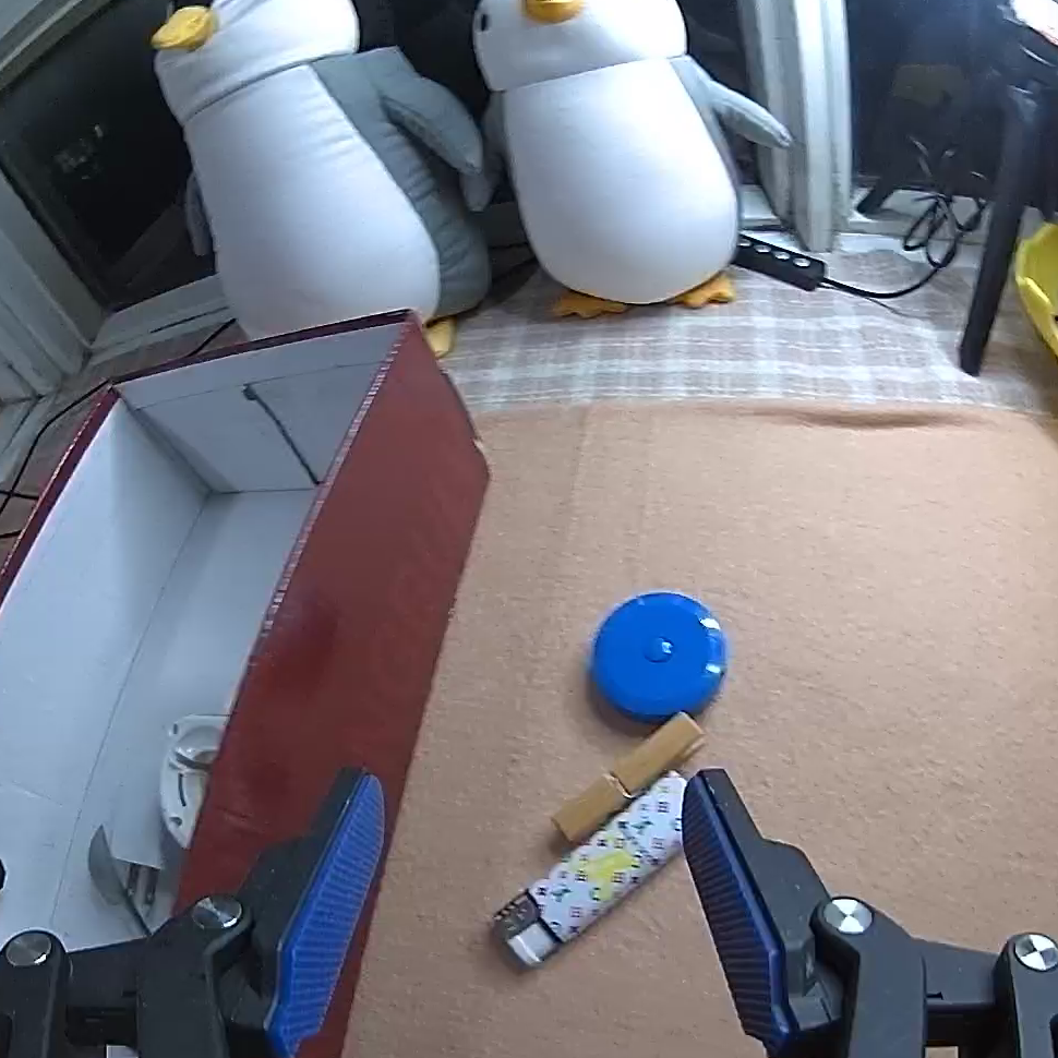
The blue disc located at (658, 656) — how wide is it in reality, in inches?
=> Probably around 2.0 inches.
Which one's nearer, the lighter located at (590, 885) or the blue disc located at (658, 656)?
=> The lighter, I think.
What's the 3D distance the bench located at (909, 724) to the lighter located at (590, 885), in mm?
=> That's roughly 129 millimetres.
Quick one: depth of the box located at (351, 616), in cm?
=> Looks like 21.4 centimetres.
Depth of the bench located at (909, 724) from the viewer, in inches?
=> Roughly 8.5 inches from the viewpoint.
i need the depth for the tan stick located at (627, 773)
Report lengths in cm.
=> The depth is 22.5 centimetres.
